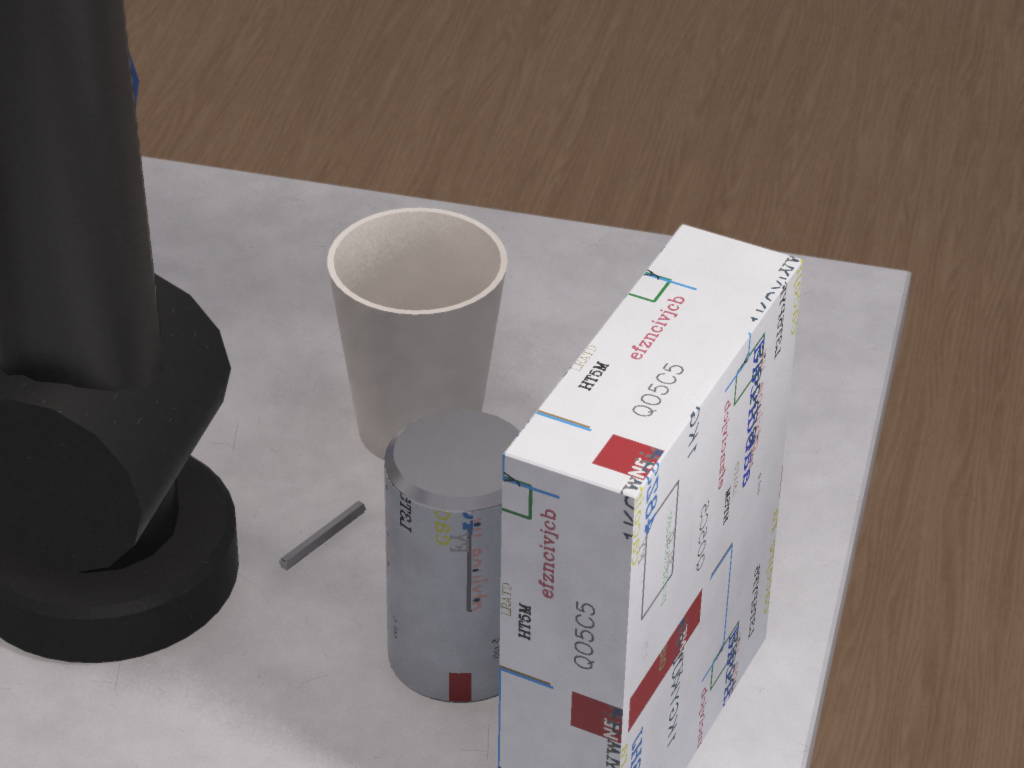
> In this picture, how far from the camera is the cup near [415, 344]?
~1.308 m.
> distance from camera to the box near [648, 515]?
~1.048 m.
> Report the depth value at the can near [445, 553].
~1.183 m.
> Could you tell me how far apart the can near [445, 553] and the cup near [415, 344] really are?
~0.156 m.
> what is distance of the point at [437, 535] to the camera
~1.177 m.
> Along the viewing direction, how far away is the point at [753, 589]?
~1.230 m.
